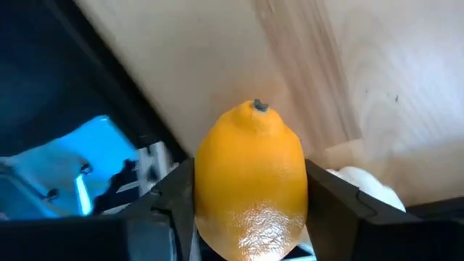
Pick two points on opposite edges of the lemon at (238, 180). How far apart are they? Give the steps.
True size ≈ 4.0 cm
Endpoints: (194, 180), (307, 180)
Size in pixels = 307 − 194 = 113 px
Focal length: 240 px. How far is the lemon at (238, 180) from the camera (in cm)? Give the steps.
Depth = focal length × true size / size in pixels = 240 × 4.0 / 113 = 8.5 cm
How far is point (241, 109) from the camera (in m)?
0.083
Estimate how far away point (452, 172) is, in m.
0.118
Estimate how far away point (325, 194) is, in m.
0.076
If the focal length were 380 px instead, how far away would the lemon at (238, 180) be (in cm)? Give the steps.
Depth = focal length × true size / size in pixels = 380 × 4.0 / 113 = 13.5 cm
